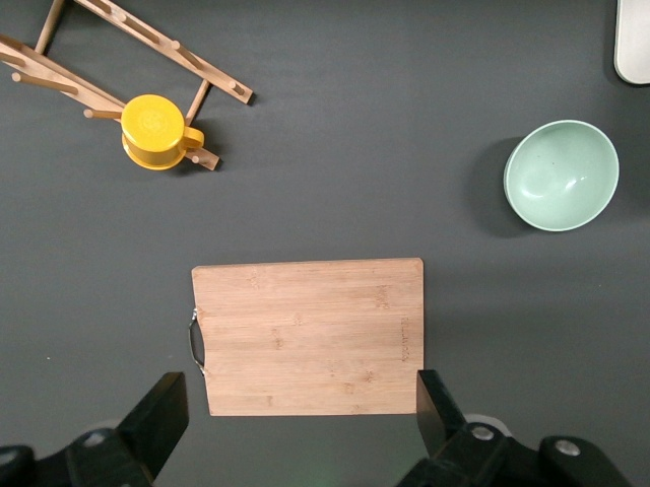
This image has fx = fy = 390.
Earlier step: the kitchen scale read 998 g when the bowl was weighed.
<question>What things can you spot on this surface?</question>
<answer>Wooden rack, yellow mug, cutting board, green bowl, white object at the corner</answer>
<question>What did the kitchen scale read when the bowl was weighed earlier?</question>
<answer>998 g</answer>
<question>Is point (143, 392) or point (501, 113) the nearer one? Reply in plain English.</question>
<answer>Out of point (143, 392) and point (501, 113), closest to the camera is point (501, 113).</answer>
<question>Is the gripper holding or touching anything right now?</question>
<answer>Nothing, it looks empty</answer>
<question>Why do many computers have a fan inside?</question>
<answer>The fan moves air through the computer to keep its parts from overheating.</answer>
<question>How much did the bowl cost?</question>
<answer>I can't tell the bowl's price from a photo.</answer>
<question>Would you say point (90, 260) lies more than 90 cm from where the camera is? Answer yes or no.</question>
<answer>No.</answer>
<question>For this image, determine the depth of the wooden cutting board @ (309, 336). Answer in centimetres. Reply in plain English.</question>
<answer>Relative to the camera, the wooden cutting board @ (309, 336) sits at a depth of 57.9 cm.</answer>
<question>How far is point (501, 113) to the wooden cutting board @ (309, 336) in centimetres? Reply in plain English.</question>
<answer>The estimated distance from the wooden cutting board @ (309, 336) to point (501, 113) is 40.6 cm.</answer>
